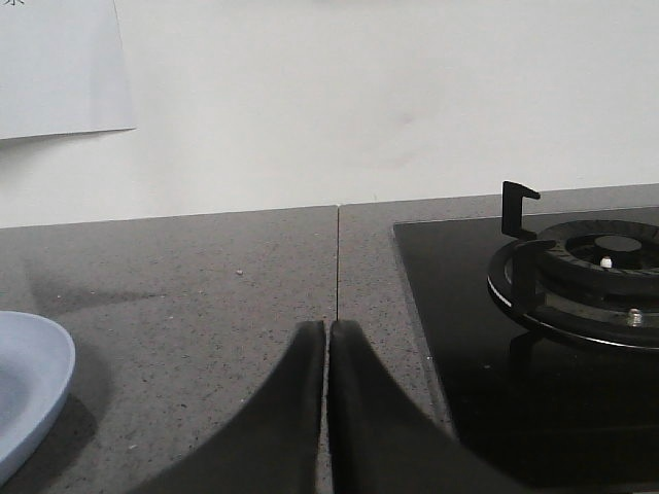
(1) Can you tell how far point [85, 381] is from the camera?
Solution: 30.7 centimeters
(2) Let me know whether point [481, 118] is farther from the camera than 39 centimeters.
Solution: yes
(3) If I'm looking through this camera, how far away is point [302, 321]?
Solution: 36.2 centimeters
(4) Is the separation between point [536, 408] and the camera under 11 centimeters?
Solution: no
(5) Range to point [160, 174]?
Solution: 63.0 centimeters
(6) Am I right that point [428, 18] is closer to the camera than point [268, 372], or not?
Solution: no
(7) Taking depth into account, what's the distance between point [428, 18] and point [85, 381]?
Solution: 48.3 centimeters
